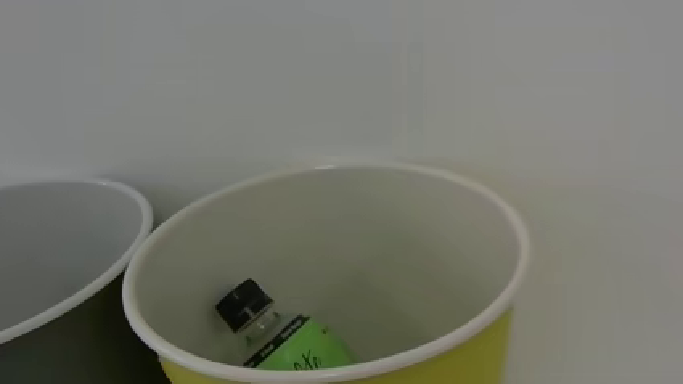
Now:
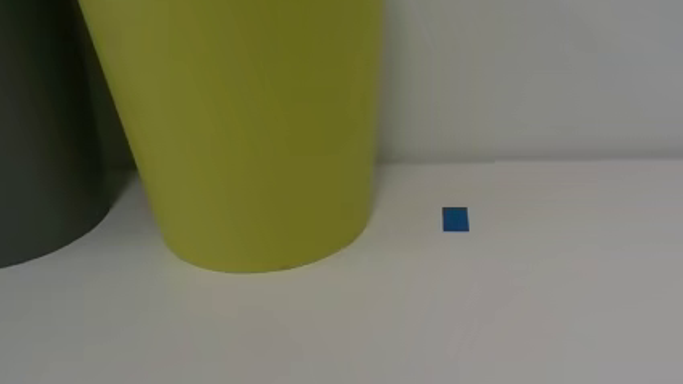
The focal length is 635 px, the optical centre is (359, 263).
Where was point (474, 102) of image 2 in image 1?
[586, 372]
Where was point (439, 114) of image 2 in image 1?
[546, 382]
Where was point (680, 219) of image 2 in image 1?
out of view
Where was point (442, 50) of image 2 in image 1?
[554, 328]
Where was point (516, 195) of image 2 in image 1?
out of view
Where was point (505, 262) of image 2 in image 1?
out of view
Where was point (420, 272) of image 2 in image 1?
out of view
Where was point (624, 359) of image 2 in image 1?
out of view
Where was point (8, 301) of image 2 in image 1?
out of view
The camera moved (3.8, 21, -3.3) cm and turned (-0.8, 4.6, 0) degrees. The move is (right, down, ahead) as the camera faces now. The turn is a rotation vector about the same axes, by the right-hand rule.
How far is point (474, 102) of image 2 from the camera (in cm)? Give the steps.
Same point in image 1: (586, 372)
Lens distortion: small
Corrected for the turn = (586, 372) rotated by (0.8, -4.6, 0) degrees = (530, 360)
Parallax in y = 360 - 102 = 258 px
Pixels from centre = 360 - 263 = 97 px
Depth = (focal length · move down - pixels from centre · move ahead) / parallax = (635 · 21 - 97 · (-3.3)) / 258 = (13335 - (-320.1)) / 258 = 13655.1 / 258 = 52.9 cm
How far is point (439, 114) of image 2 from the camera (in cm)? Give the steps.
Same point in image 1: (546, 382)
Lens distortion: small
Corrected for the turn = (546, 382) rotated by (0.8, -4.6, 0) degrees = (491, 371)
Parallax in y = 371 - 114 = 257 px
Pixels from centre = 371 - 263 = 108 px
Depth = (focal length · move down - pixels from centre · move ahead) / parallax = (635 · 21 - 108 · (-3.3)) / 257 = (13335 - (-356.4)) / 257 = 13691.4 / 257 = 53.3 cm
